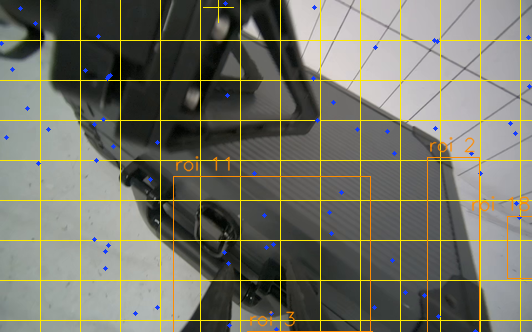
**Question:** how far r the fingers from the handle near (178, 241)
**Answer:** 8.7 centimetres.

